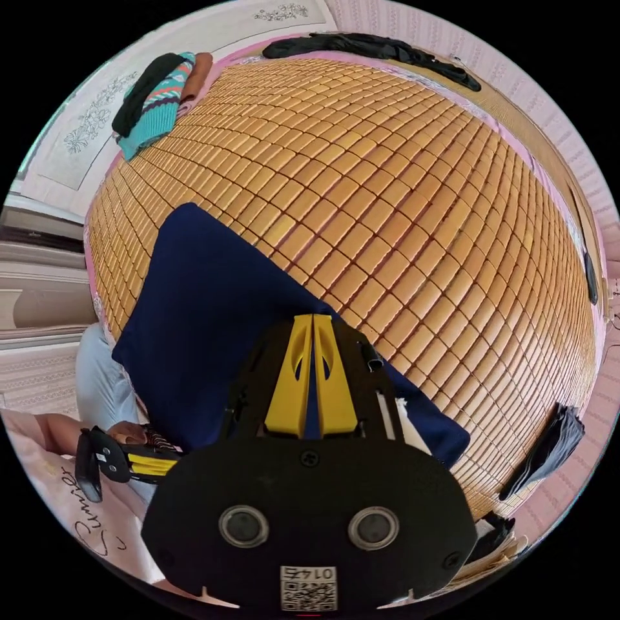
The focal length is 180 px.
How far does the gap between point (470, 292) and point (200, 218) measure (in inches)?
11.57

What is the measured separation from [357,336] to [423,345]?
9.7 cm

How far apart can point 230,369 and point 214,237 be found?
0.135 metres

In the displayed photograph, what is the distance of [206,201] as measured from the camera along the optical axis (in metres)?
0.176

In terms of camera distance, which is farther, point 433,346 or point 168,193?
point 168,193

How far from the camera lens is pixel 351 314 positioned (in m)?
0.159

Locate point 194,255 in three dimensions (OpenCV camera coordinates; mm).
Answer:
(-124, -65, 166)

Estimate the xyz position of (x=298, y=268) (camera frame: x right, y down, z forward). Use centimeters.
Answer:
(-1.0, -4.4, 16.5)

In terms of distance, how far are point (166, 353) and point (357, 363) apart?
0.221 metres

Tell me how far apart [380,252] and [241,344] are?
0.155m

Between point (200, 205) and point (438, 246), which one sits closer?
point (438, 246)

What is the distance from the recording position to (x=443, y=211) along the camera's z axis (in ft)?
0.458

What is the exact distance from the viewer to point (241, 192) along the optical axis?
170 mm

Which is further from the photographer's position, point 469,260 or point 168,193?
point 168,193

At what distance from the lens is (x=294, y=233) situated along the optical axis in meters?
0.164

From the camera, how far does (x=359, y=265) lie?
0.517 feet

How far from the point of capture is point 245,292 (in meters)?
0.162

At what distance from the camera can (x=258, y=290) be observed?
0.161 metres

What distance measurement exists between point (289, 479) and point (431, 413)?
0.166 metres

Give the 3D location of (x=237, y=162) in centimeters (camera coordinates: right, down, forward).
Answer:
(-9.2, -19.6, 17.1)

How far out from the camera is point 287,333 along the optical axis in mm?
99
